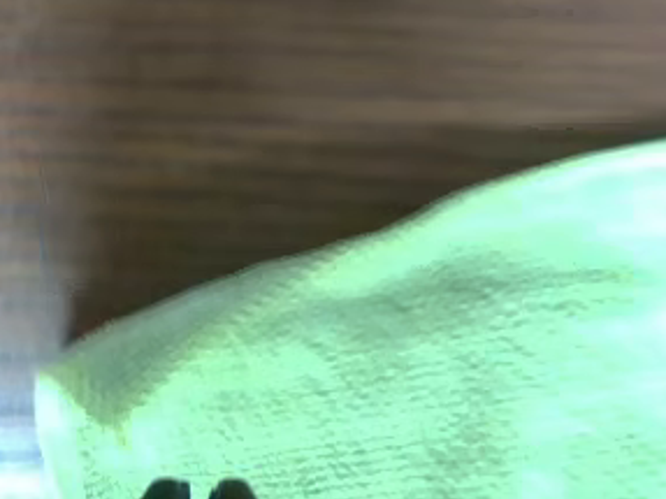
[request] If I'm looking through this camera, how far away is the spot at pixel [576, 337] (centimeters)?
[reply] It's about 17.8 centimeters away.
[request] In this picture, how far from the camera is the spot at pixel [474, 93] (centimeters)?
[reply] Roughly 17.2 centimeters from the viewpoint.
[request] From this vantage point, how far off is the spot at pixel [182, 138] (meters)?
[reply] Roughly 0.157 meters from the viewpoint.
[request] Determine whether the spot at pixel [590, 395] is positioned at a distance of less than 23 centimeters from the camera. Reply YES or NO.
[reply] YES
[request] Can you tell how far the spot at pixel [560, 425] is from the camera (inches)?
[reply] 7.0 inches.
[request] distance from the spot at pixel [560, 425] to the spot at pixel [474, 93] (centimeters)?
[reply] Estimated: 7.6 centimeters.
